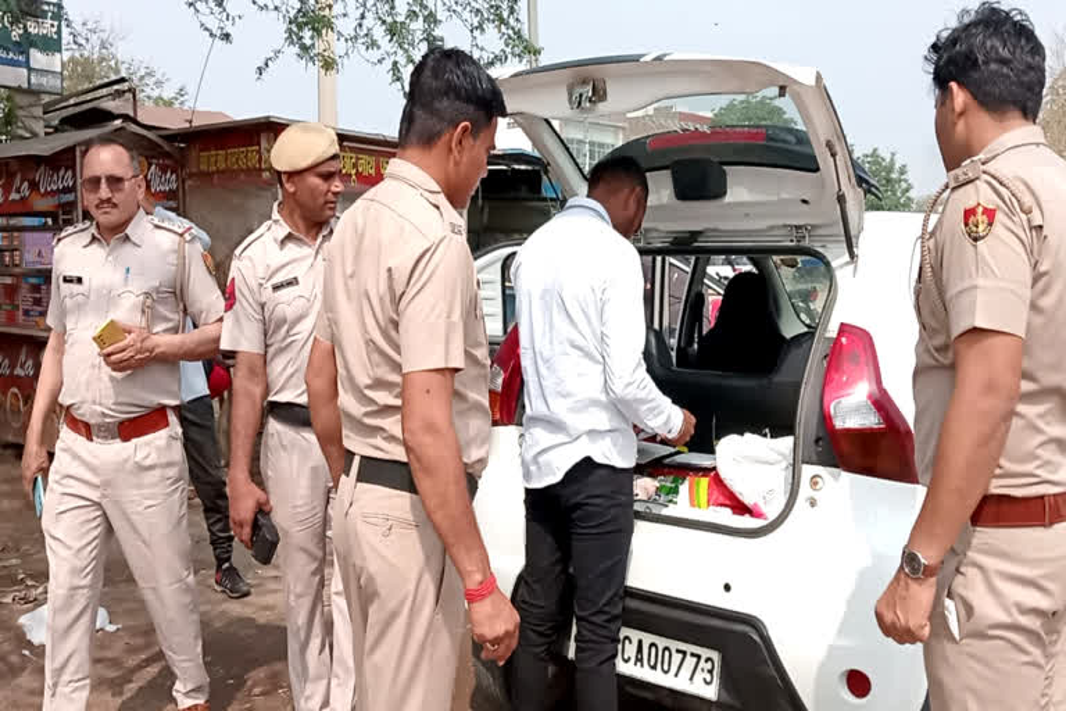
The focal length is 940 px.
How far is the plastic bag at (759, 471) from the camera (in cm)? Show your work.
Endpoints: (755, 434), (755, 518)
True span ≈ 23.5 cm
Span in pixels = 518 - 434 = 84 px
Depth = focal length * true span / span in pixels = 940 * 23.5 / 84 = 263.0 cm
